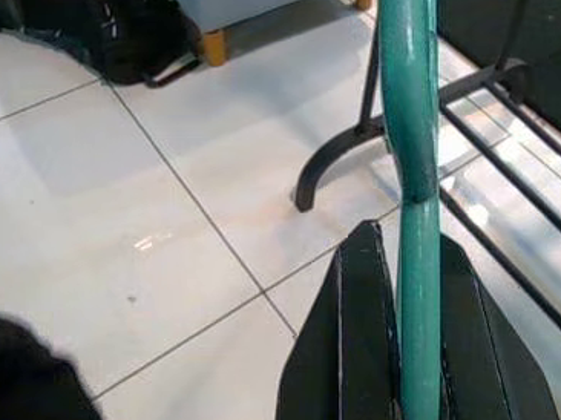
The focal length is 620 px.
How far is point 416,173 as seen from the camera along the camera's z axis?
2.60 inches

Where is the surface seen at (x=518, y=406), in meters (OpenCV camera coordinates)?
(0.027, 0.022, 0.069)

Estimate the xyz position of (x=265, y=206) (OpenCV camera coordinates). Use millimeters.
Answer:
(-22, -8, 1027)

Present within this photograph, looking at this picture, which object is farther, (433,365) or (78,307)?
(78,307)

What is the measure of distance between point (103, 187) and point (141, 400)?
35.9 centimetres

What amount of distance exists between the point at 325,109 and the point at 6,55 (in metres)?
0.608

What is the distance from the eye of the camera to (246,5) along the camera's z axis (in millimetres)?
1046

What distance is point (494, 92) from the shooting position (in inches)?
40.71

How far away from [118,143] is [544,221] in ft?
2.427

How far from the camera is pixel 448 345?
72 millimetres

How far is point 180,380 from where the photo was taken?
0.871 meters

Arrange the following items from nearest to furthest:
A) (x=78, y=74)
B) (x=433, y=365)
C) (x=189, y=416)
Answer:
(x=433, y=365)
(x=189, y=416)
(x=78, y=74)

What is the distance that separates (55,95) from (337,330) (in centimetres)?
117.0

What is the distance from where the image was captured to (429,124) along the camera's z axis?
0.210 feet

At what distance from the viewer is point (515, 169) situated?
1078 millimetres

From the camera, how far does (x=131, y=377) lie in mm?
878

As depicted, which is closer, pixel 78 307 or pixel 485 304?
pixel 485 304

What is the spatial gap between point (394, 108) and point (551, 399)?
0.042 meters

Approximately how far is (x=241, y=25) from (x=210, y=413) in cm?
76.6

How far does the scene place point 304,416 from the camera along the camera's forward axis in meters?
0.072

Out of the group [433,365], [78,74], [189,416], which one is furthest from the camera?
[78,74]

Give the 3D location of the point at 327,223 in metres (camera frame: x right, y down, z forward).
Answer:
(0.077, 0.020, 1.008)

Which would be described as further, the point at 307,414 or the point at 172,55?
the point at 172,55
